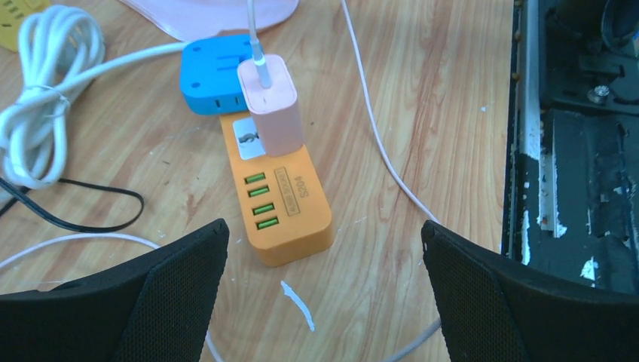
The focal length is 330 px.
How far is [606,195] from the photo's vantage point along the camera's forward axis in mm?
213

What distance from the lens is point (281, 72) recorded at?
18.1 centimetres

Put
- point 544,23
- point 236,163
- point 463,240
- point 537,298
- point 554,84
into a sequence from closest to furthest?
point 537,298 < point 463,240 < point 236,163 < point 554,84 < point 544,23

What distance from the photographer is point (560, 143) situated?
0.237 meters

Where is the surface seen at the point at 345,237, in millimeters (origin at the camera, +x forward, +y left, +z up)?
(209, -13, -34)

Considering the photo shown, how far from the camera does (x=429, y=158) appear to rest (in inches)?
9.25

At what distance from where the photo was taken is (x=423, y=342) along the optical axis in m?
0.177

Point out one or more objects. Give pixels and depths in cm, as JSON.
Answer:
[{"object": "orange socket strip", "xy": [286, 212], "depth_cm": 18.5}, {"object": "pink plug", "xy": [272, 105], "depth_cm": 17.0}]

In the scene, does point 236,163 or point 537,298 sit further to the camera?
point 236,163

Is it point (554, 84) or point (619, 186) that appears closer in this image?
point (619, 186)

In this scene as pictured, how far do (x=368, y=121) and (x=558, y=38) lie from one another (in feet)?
0.614

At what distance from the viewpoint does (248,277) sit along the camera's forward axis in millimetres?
199

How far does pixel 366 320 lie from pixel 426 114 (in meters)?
0.161

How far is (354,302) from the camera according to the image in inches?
7.44

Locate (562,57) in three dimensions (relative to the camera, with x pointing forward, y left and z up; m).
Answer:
(0.271, -0.200, 0.106)

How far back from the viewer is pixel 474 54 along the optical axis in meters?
0.287

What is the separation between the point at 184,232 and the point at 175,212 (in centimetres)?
1.8
